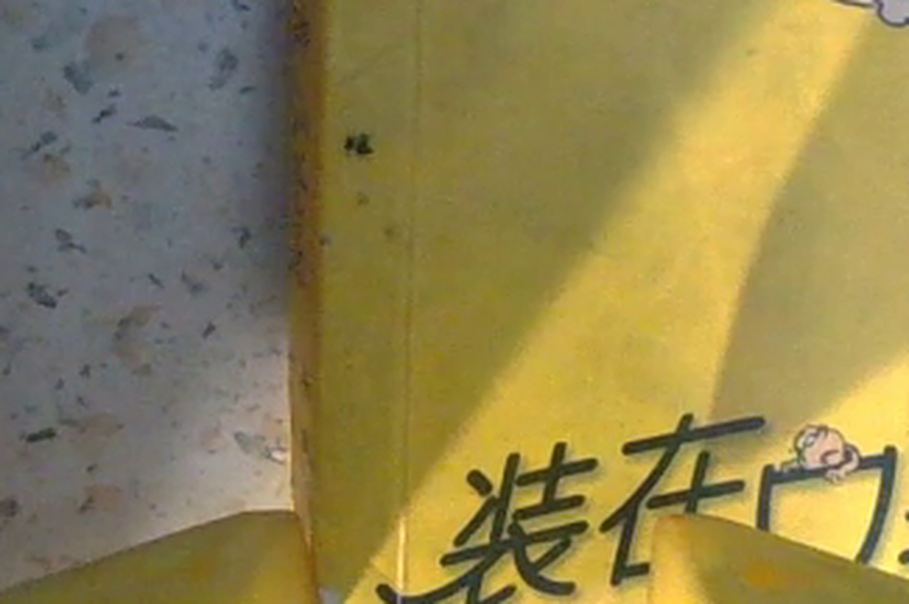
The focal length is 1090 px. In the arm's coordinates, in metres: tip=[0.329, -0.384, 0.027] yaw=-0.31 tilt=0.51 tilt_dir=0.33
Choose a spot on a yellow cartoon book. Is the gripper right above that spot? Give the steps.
Yellow cartoon book: pixel (686, 65)
Going straight down, the gripper lands at: (469, 566)
Error right in the image ≈ 0.018 m
Error up in the image ≈ 0.042 m
Image right, in the arm's axes = (cos(yaw), sin(yaw)) = (cos(-0.31), sin(-0.31)) = (0.952, -0.305)
Image up, in the arm's axes = (-sin(yaw), cos(yaw)) = (0.305, 0.952)
Move = error right · image right + error up · image up = 0.018 · (0.952, -0.305) + 0.042 · (0.305, 0.952) = (0.030, 0.034) m
Goal = tip + move = (0.329, -0.384) + (0.030, 0.034) = (0.359, -0.350) m
Distance to move = √(0.030² + 0.034²) = 0.045 m
Lined up (within 0.02 m)? 0.045 ≥ 0.02, so no
